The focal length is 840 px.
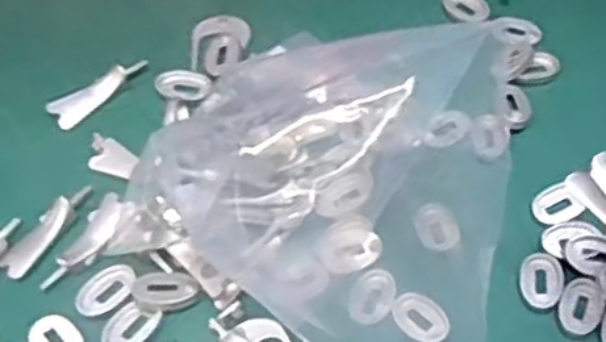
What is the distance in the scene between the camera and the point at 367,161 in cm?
56.0

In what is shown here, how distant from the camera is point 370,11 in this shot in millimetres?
650

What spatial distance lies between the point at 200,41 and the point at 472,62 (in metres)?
0.20

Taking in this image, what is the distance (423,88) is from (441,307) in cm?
16.4

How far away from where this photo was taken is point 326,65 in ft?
1.91

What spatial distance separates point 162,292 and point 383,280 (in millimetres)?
134

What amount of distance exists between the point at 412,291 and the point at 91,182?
0.744 ft

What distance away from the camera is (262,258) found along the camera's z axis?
523 mm

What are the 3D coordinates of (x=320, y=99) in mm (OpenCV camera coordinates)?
(12, -48, 576)

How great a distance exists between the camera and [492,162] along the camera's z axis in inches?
21.95

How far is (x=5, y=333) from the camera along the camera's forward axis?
20.77 inches

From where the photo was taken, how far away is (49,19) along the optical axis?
26.72 inches

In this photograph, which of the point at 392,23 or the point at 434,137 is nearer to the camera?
the point at 434,137

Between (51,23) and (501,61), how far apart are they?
33.8 cm

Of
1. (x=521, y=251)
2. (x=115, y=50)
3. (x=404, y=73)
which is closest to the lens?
(x=521, y=251)

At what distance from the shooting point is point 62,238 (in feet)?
1.83

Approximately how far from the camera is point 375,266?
0.52m

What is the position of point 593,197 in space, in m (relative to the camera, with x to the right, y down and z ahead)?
(0.132, 0.012, 0.371)

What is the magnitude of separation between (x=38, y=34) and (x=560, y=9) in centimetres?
39.2

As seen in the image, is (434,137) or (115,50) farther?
(115,50)

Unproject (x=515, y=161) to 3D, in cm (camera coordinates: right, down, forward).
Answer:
(14.4, -0.7, 55.9)

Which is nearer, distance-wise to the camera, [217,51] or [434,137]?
[434,137]

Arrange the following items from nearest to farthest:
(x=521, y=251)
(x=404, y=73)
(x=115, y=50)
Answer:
1. (x=521, y=251)
2. (x=404, y=73)
3. (x=115, y=50)
